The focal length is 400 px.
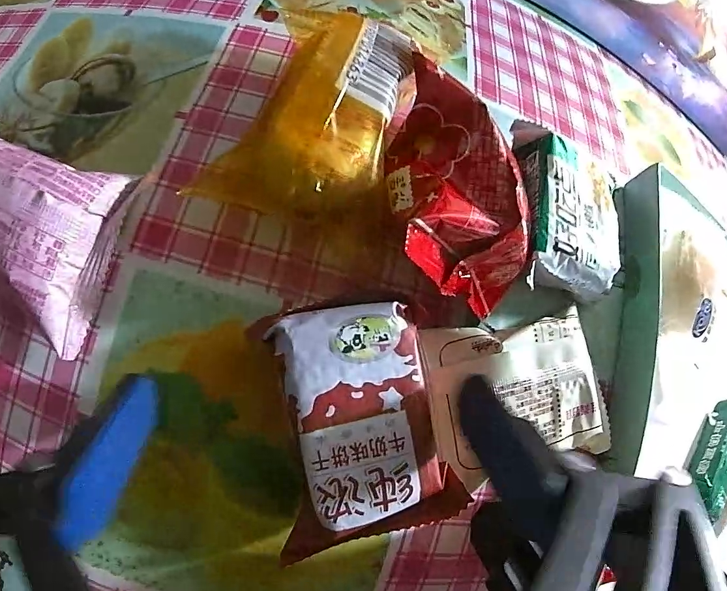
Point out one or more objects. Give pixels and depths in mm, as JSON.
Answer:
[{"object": "biscuit pack", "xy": [360, 427], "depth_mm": 109}, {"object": "beige packet", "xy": [533, 381], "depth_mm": 135}]

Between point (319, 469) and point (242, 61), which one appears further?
point (242, 61)

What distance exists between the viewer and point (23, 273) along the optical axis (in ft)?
0.278

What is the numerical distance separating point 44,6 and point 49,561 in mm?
272

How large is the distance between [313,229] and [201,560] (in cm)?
12.8

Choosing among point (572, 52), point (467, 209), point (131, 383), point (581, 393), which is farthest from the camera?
point (572, 52)

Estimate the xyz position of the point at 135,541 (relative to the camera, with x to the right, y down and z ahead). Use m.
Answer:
(-0.075, 0.089, 0.104)

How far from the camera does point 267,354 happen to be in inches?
5.17

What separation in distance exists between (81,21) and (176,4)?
0.183 feet

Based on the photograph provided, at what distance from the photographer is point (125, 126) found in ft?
0.437

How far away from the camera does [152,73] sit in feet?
0.462

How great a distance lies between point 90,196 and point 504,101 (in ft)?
0.648

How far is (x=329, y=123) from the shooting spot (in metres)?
0.109

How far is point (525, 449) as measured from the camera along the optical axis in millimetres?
81

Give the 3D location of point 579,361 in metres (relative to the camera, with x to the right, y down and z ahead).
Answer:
(0.087, 0.027, 0.142)

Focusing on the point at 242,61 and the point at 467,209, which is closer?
the point at 467,209

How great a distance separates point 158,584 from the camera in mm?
102

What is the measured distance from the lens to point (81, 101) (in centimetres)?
13.0
